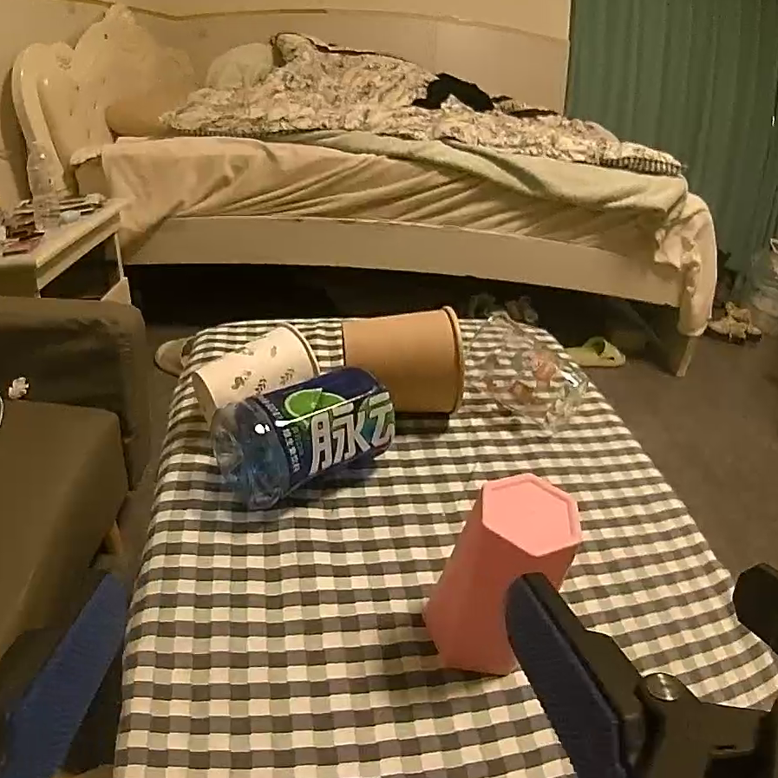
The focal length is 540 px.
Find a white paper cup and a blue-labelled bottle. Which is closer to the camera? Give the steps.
White paper cup: pixel (278, 357), depth ≈ 38.7 cm
Blue-labelled bottle: pixel (278, 439), depth ≈ 31.6 cm
Depths: 31.6 < 38.7
Closer: blue-labelled bottle
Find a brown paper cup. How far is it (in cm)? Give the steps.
Location: (413, 353)
Edges: (398, 315), (410, 412)
Apparent size = √((410 - 398)² + (412 - 315)²) = 98 px
Real size ≈ 7.6 cm
Depth = focal length · real size / apparent size = 540 · 7.6 / 98 = 41.9 cm
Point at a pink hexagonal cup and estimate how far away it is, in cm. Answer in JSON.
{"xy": [524, 526], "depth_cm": 21.8}
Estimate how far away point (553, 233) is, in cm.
132.1
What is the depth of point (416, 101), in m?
1.54
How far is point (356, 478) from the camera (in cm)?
37.6
